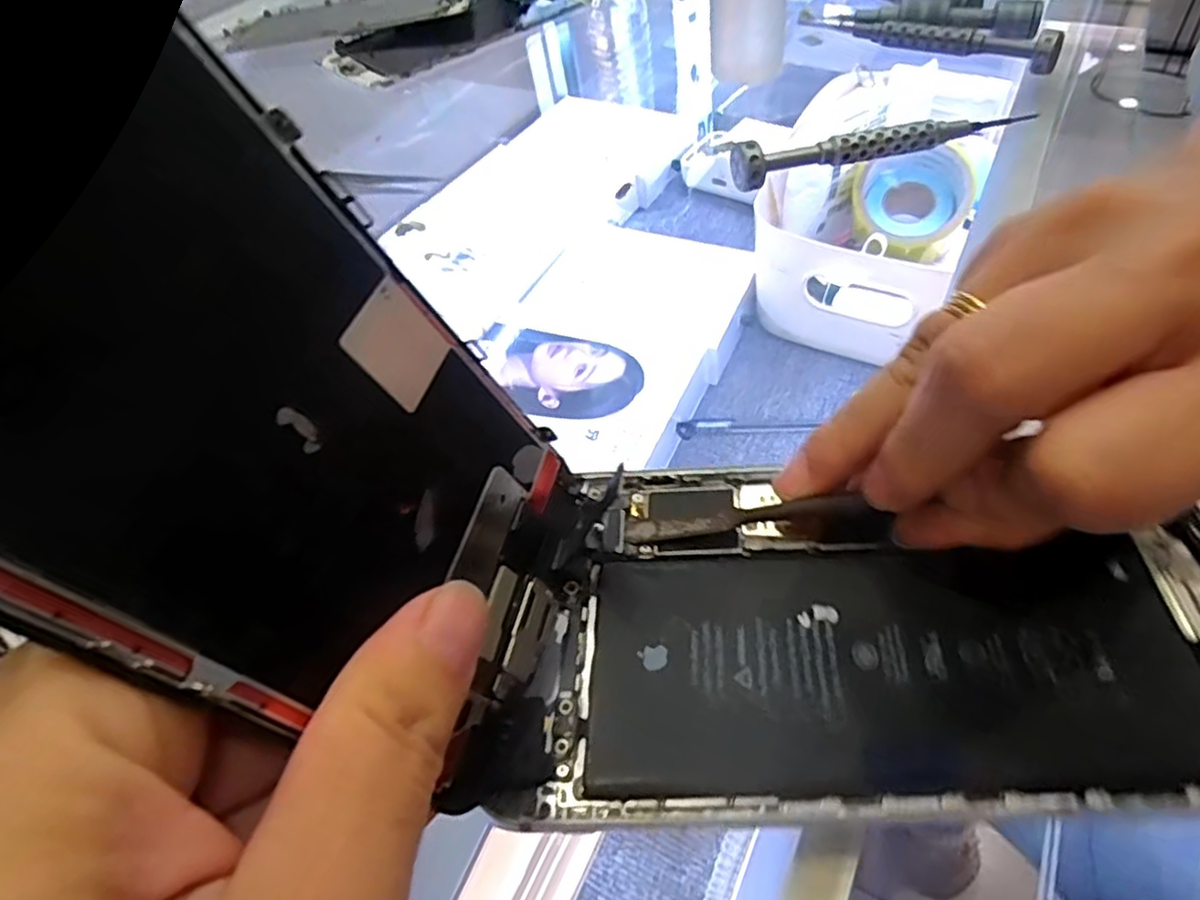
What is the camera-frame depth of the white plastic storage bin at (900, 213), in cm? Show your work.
Edge pixels: (935, 62), (836, 357)
Physical size across the line of sight ≈ 27.6 cm
Size in pixels = √((935 - 836)² + (357 - 62)²) = 311 px
Focal length ≈ 680 px
Distance from the camera = focal length · physical size / size in pixels = 680 · 27.6 / 311 = 60.3 cm
